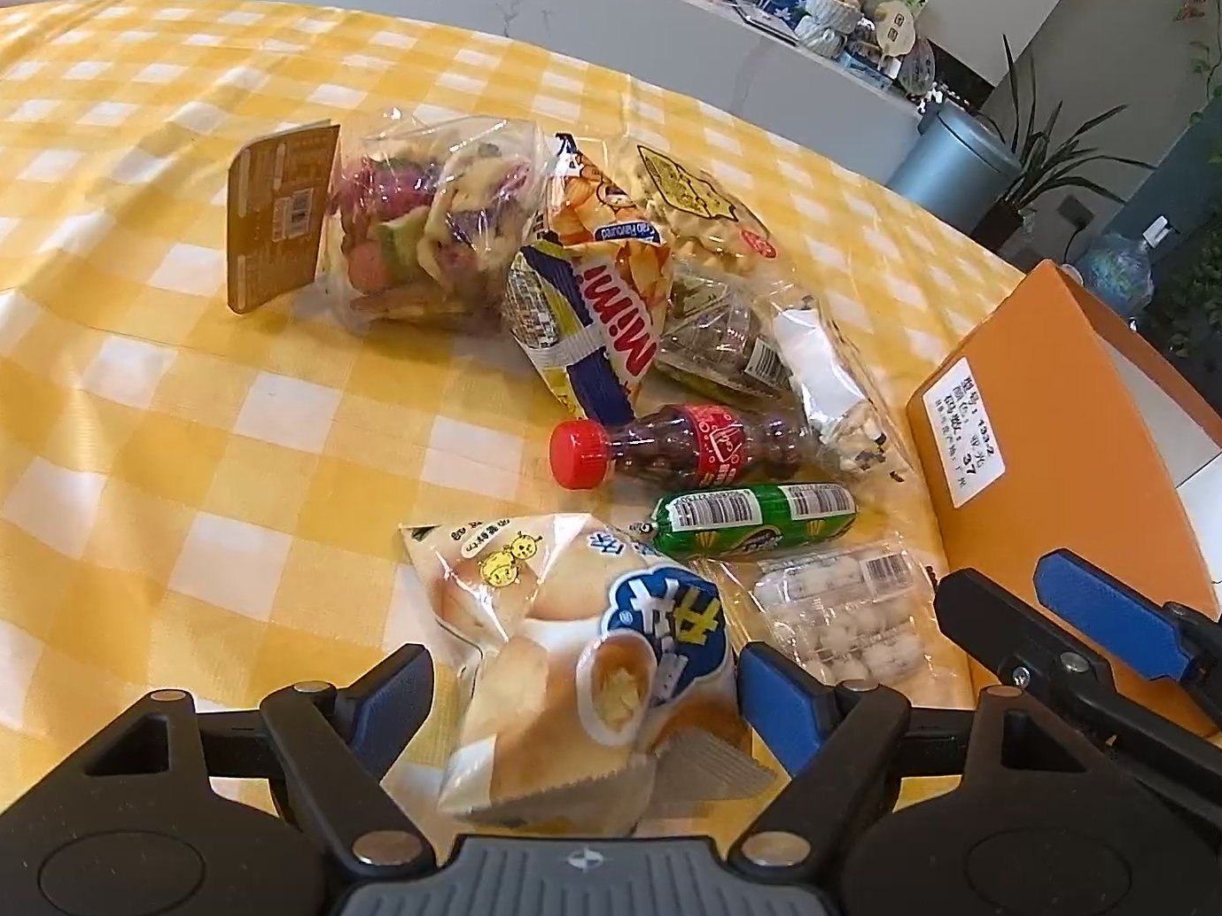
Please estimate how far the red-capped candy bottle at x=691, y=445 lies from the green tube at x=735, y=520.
about 2.7 cm
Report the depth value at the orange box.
about 20.1 cm
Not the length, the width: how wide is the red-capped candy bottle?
about 2.7 cm
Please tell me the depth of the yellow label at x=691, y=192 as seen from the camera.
about 28.7 cm
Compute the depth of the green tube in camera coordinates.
about 20.3 cm
